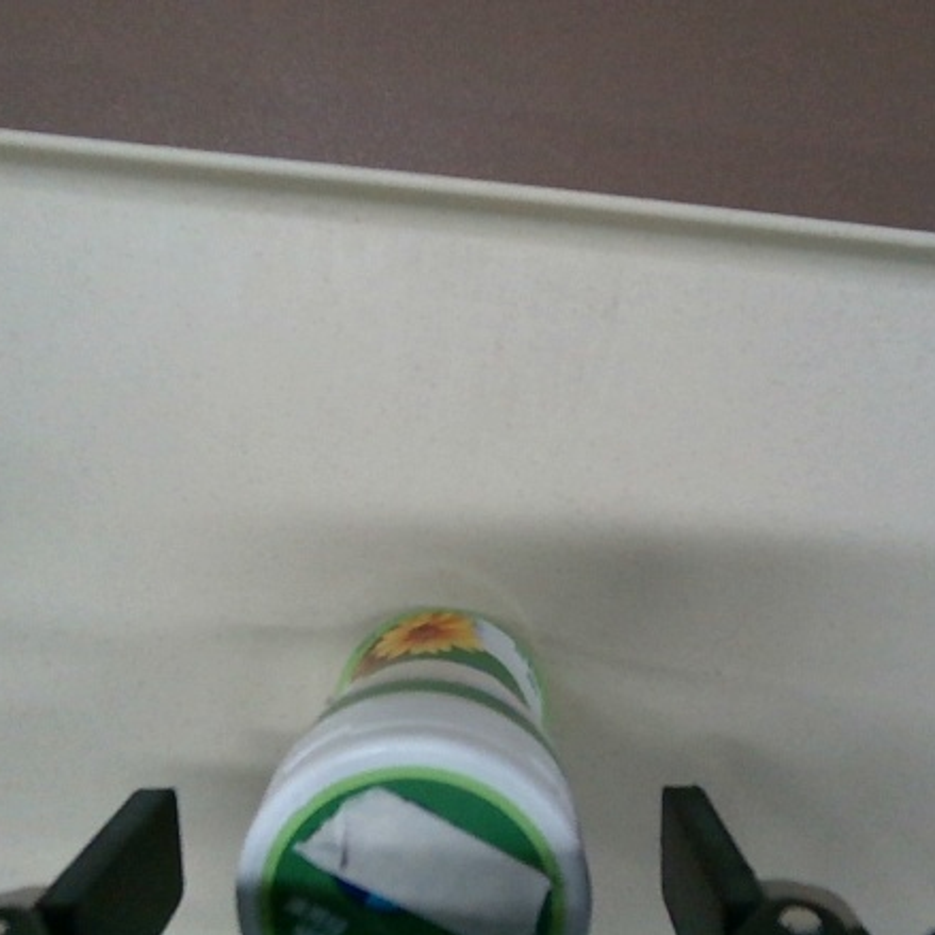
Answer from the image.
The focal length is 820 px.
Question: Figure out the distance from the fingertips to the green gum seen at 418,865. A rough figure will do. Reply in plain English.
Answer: Distance from the claw tips to the green gum seen at 418,865 is estimated at 4 centimeters.

